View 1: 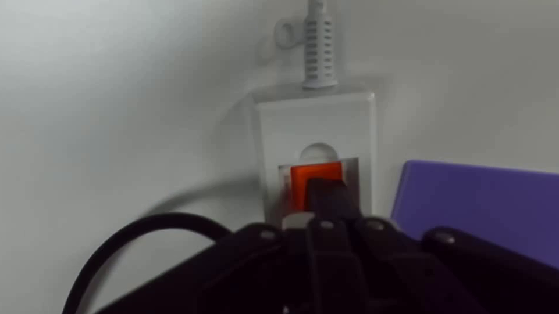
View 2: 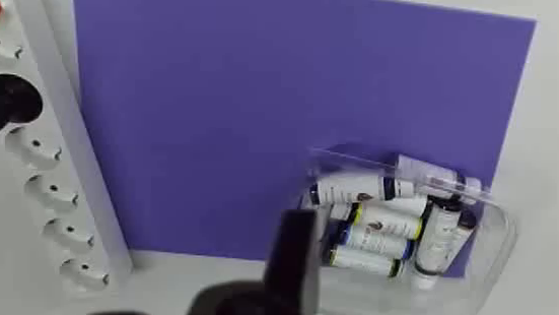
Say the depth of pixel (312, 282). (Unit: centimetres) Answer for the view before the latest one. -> 9 centimeters
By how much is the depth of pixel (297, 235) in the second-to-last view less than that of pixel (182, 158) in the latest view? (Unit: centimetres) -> 49 centimeters
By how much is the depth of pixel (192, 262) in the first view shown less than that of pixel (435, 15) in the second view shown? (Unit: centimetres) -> 43 centimeters
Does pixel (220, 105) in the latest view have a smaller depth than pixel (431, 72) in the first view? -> No
